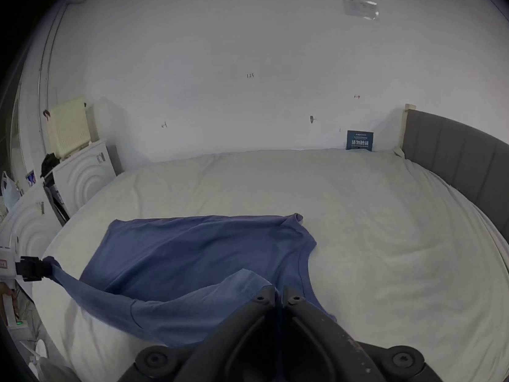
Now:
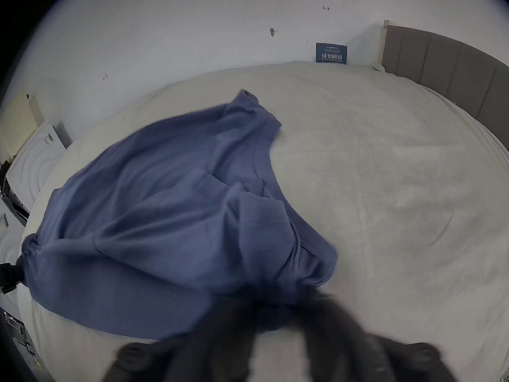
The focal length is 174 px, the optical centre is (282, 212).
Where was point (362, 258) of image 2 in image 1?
[347, 323]
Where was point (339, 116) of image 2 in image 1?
[354, 231]
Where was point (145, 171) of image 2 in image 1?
[230, 257]
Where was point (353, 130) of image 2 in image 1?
[360, 245]
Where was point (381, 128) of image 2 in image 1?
[380, 241]
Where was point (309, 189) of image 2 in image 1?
[327, 287]
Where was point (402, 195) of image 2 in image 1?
[379, 291]
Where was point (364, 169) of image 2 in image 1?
[359, 275]
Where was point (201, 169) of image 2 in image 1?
[271, 267]
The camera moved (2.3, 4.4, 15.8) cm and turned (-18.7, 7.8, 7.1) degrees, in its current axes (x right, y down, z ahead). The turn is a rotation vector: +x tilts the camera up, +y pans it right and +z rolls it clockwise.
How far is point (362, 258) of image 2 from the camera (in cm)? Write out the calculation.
Match in image 1: (347, 323)
Lens distortion: too large to triangulate
Depth by eye ~ 11.6 cm
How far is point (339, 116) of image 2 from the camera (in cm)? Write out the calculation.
Match in image 1: (354, 231)
Lens distortion: too large to triangulate
Depth by eye ~ 22.6 cm
